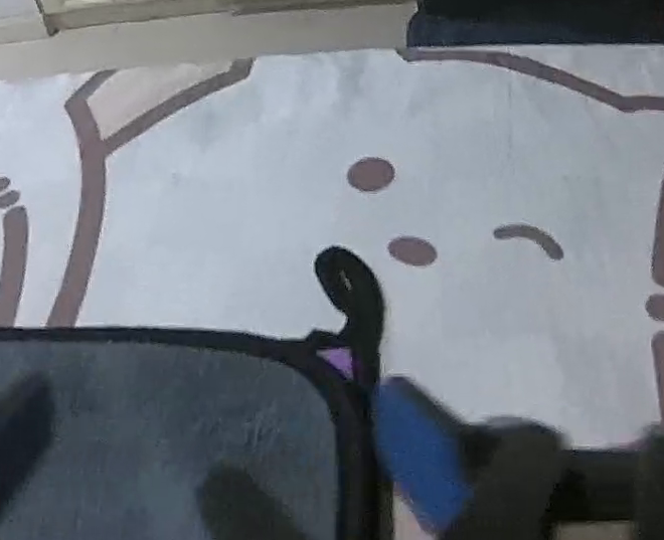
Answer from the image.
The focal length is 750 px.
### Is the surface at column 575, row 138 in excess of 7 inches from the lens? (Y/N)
Y

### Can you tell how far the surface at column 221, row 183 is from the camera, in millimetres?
309 millimetres

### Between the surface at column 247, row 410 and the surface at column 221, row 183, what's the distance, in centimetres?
11.7 centimetres

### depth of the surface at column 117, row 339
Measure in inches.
9.9 inches

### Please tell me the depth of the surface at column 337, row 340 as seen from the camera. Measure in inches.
9.7 inches

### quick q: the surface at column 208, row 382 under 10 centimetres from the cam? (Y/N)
N

